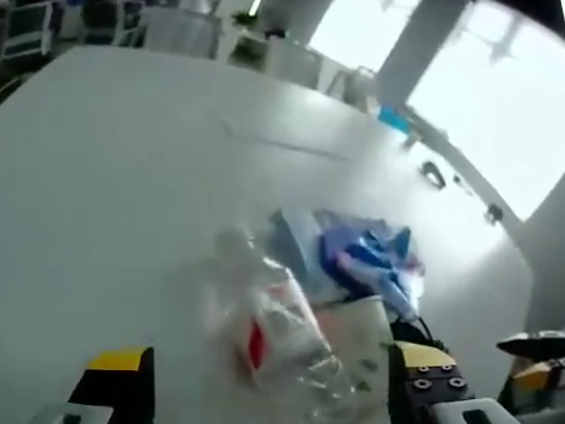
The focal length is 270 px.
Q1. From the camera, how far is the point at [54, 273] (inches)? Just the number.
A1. 5.8

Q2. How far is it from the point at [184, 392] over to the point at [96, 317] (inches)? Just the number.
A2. 3.3

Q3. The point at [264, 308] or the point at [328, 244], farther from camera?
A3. point at [328, 244]

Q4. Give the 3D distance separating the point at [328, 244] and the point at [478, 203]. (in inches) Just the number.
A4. 57.6

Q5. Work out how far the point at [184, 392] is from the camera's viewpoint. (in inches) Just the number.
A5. 5.5

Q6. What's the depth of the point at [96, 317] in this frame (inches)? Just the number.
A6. 5.7

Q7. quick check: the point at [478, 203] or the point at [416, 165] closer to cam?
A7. point at [416, 165]

